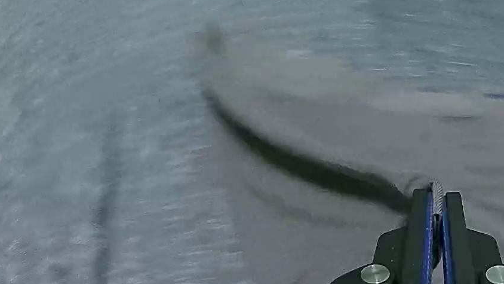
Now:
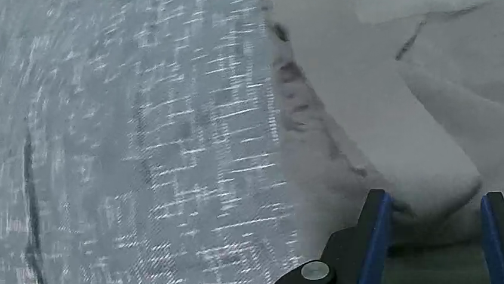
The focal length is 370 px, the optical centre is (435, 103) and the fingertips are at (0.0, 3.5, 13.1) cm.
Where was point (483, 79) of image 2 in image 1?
[475, 165]
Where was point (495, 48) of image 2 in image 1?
[485, 144]
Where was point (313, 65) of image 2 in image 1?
[362, 137]
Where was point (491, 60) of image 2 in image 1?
[482, 152]
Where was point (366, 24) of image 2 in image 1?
[401, 116]
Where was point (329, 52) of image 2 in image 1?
[380, 129]
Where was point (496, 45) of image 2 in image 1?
[486, 142]
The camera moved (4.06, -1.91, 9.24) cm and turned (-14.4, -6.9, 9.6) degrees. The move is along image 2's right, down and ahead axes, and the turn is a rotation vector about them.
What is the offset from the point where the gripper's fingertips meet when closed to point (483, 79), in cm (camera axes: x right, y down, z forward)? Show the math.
Same point in image 1: (475, 165)
Lens distortion: small
With the camera's turn undone = (475, 165) rotated by (14.4, 6.9, -9.6) degrees = (523, 61)
Shift in x = 523 - 483 = 40 px
Pixels from centre = 523 - 435 = 88 px
Depth = (focal length * move right - pixels from centre * move ahead) / shift = (370 * 4.06 - 88 * 9.24) / 40 = (1502.2 - 813.12) / 40 = 689.08 / 40 = 17.2 cm
Right of the camera = (x - centre x) * depth / focal length = (483 - 435) * 17.2 / 370 = 2.2 cm
Down from the camera = (y - centre y) * depth / focal length = (79 - 103) * 17.2 / 370 = -1.1 cm
Offset = (right, down, depth) - fingertips = (2.2, -1.1, 17.2) - (0.0, 3.5, 13.1) = (2.2, -4.6, 4.1) cm
Would closing now pinch that exact spot? no
